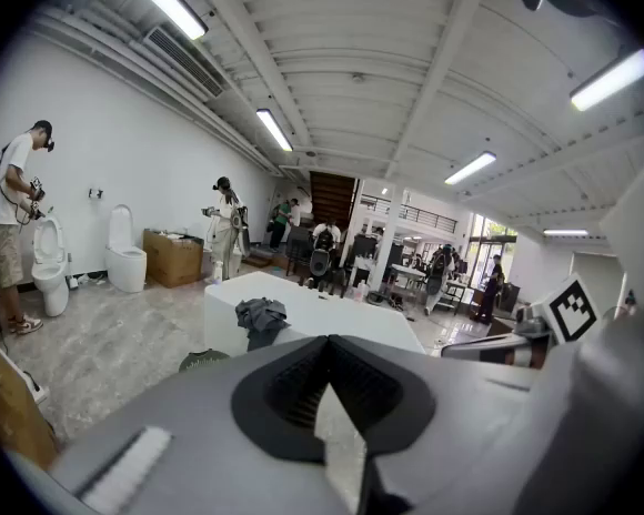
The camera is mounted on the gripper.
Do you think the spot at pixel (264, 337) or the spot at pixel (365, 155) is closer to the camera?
The spot at pixel (264, 337).

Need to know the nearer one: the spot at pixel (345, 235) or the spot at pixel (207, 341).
The spot at pixel (207, 341).

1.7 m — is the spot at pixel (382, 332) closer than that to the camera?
Yes.

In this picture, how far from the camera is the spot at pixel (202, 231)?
2.9 m.

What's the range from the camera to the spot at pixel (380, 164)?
3.3 m.

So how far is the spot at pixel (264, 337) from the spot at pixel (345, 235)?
3.5 m.

